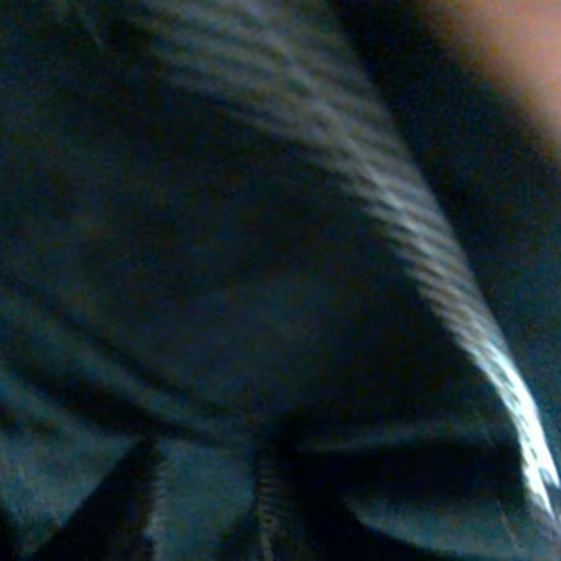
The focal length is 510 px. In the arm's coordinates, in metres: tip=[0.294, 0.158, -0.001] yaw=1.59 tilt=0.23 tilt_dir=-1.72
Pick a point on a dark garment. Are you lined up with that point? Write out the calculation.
Dark garment: at (103, 329)
Going straight down, the gripper lands at: (228, 411)
Offset right in the image ≈ -0.030 m
Offset up in the image ≈ 0.014 m
Image right, in the arm's axes = (cos(yaw), sin(yaw)) = (cos(1.59), sin(1.59)) = (-0.019, 1.000)
Image up, in the arm's axes = (-sin(yaw), cos(yaw)) = (-1.000, -0.019)
Move = offset right * image right + offset up * image up = -0.030 * (-0.019, 1.000) + 0.014 * (-1.000, -0.019) = (-0.013, -0.030) m
Goal = tip + move = (0.294, 0.158) + (-0.013, -0.030) = (0.281, 0.128) m
Length of the move = sqrt((-0.013)^2 + (-0.030)^2) = 0.033 m
Lined up (within 0.02 m)? 0.033 >= 0.02, so no
